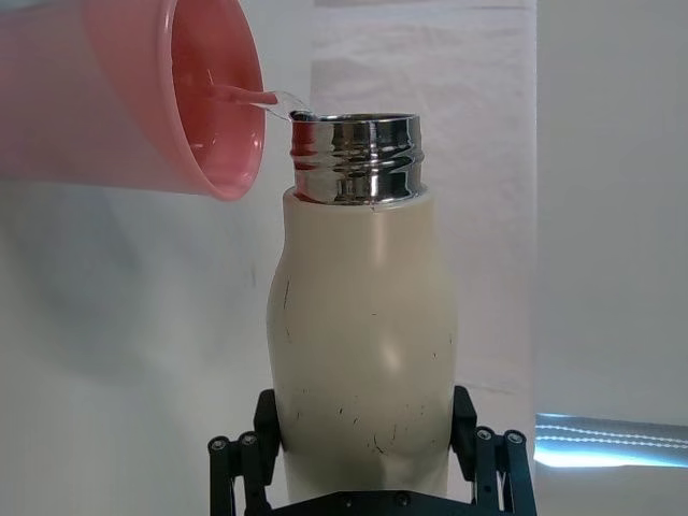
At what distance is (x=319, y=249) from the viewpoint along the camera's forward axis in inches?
4.90

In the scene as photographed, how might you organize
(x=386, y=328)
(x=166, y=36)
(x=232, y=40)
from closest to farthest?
(x=166, y=36), (x=386, y=328), (x=232, y=40)

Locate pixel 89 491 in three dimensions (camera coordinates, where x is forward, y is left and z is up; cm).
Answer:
(18.7, 11.5, -10.2)

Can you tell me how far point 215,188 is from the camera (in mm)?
128

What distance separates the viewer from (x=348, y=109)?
60.7cm

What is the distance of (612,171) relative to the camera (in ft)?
2.511

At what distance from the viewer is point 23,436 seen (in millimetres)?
155

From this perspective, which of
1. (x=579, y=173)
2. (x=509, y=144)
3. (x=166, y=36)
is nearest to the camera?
(x=166, y=36)

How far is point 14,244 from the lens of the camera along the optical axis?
0.151 metres

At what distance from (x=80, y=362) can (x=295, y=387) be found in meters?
0.106

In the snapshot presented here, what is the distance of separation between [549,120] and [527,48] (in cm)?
26.7

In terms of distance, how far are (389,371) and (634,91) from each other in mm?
870

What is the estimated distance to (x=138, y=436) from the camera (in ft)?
0.726

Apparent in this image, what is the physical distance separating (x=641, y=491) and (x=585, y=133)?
2.100 ft

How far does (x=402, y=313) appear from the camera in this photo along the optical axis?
0.128 m

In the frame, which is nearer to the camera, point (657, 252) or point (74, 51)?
point (74, 51)

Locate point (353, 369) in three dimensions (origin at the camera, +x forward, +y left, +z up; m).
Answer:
(0.131, -0.002, -0.032)

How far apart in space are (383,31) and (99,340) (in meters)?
0.584

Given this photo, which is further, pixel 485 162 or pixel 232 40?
pixel 485 162

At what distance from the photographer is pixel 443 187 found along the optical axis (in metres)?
0.580

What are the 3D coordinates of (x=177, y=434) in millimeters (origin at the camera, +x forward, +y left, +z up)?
(260, 105, -105)

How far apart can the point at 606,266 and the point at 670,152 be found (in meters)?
0.224

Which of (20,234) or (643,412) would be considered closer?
(20,234)
